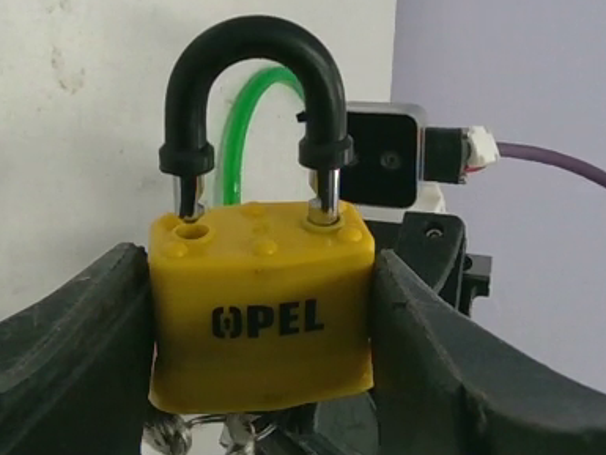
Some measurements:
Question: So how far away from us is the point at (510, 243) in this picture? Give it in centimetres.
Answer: about 77.7 centimetres

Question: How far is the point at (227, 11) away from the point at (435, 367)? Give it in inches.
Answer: about 16.7 inches

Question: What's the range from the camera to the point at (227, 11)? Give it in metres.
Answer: about 0.468 metres

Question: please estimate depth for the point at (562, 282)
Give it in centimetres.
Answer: about 75.3 centimetres

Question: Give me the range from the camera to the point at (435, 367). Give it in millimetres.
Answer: about 86 millimetres

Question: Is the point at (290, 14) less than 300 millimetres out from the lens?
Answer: no

